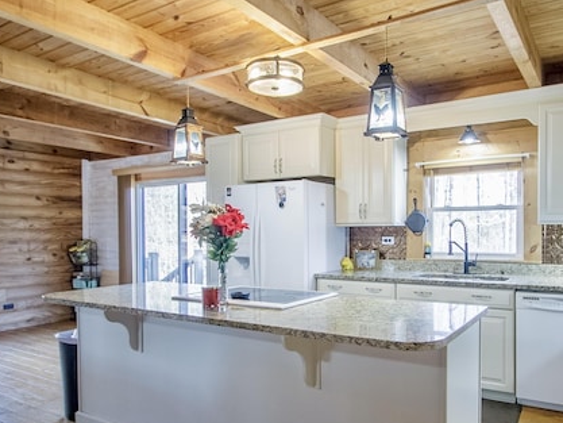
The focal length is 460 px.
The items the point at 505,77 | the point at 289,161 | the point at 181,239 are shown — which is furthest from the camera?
the point at 181,239

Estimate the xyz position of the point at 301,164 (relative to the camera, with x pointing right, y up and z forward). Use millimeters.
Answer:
(200, 439, 4322)

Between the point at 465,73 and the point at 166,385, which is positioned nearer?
the point at 166,385

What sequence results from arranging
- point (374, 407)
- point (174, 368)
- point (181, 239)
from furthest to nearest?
1. point (181, 239)
2. point (174, 368)
3. point (374, 407)

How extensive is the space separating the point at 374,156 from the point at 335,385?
101 inches

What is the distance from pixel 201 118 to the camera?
16.6ft

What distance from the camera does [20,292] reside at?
6.54 meters

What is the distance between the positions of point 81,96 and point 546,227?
3.95 meters

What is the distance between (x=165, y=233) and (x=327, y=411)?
4.93 m

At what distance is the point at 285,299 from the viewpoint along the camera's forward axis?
2.57 m

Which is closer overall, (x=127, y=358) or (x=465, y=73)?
(x=127, y=358)

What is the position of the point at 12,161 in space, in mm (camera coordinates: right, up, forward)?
(-3527, 646, 6476)

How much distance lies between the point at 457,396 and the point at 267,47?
101 inches

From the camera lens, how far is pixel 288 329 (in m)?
1.90

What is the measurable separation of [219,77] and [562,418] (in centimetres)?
355

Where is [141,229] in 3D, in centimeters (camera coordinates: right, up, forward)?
(-199, -26, 677)

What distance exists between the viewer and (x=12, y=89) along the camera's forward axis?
450 cm

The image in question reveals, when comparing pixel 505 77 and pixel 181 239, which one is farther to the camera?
pixel 181 239

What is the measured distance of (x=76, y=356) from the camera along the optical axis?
327cm

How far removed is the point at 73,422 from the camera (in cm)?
320

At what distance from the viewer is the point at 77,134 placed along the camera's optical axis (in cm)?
614

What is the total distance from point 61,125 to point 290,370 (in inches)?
157

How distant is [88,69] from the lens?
395 centimetres
